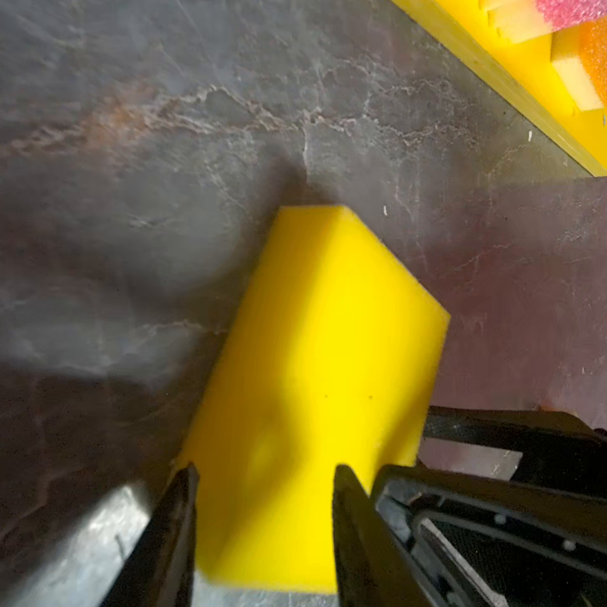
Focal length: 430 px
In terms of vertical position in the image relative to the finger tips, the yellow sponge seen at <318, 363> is further up.
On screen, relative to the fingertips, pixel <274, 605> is lower.
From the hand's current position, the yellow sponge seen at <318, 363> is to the right.
